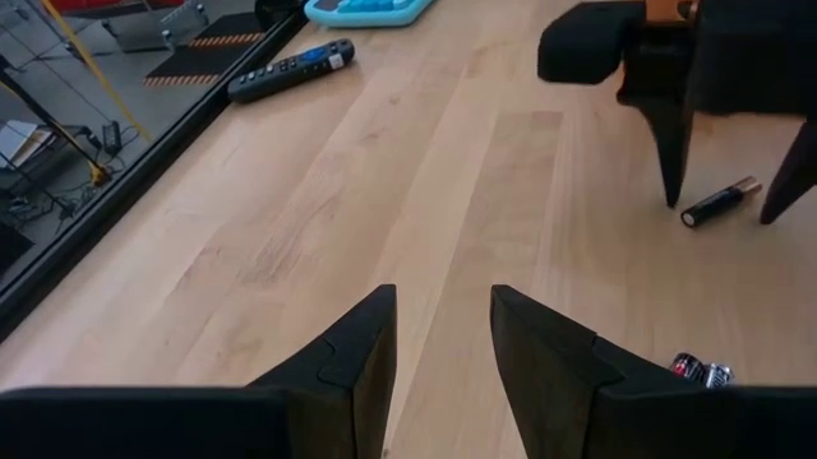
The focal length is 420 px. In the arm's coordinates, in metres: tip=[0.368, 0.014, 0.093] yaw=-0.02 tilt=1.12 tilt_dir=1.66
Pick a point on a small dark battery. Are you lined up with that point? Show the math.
Small dark battery: pixel (728, 198)
Going straight down, the gripper lands at: (486, 430)
Offset right in the image ≈ 0.145 m
Offset up in the image ≈ 0.105 m
Image right, in the arm's axes = (cos(yaw), sin(yaw)) = (cos(-0.02), sin(-0.02)) = (1.000, -0.020)
Image up, in the arm's axes = (-sin(yaw), cos(yaw)) = (0.020, 1.000)
Move = offset right × image right + offset up × image up = 0.145 × (1.000, -0.020) + 0.105 × (0.020, 1.000) = (0.147, 0.102) m
Goal = tip + move = (0.368, 0.014) + (0.147, 0.102) = (0.515, 0.116) m
Length of the move = √(0.147² + 0.102²) = 0.179 m
Lined up (within 0.02 m)? 0.179 ≥ 0.02, so no
